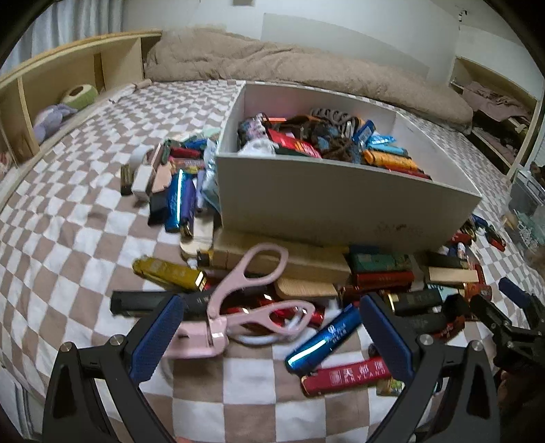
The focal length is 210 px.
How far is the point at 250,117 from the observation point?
0.347 metres

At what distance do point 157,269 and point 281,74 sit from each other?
973 millimetres

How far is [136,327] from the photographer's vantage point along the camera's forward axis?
69 millimetres

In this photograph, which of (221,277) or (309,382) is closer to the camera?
(309,382)

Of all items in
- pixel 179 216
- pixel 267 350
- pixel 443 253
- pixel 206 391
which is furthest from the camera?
pixel 443 253

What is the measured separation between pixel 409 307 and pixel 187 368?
20.4cm

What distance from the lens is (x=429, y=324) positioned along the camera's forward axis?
0.146 m

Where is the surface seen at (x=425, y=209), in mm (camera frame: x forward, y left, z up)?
(174, -156, 15)

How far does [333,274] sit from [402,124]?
0.341 meters

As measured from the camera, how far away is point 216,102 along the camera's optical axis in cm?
54.1

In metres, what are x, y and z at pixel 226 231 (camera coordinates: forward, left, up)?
(0.184, 0.041, -0.009)

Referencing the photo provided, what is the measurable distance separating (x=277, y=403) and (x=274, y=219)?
0.496ft

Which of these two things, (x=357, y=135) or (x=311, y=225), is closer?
(x=311, y=225)

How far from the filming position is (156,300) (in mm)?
145

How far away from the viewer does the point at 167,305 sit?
0.293 feet

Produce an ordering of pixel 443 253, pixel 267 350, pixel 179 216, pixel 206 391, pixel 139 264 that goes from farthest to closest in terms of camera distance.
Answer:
pixel 443 253 > pixel 179 216 > pixel 139 264 > pixel 267 350 > pixel 206 391

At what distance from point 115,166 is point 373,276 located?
41.1cm

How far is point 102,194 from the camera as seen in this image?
0.743 feet

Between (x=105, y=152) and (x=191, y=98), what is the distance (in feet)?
1.185

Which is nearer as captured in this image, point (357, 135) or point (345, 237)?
point (345, 237)

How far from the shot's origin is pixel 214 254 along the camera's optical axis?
16.1cm

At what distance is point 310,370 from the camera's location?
13.2cm

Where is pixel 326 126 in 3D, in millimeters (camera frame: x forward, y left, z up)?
(257, -71, 127)
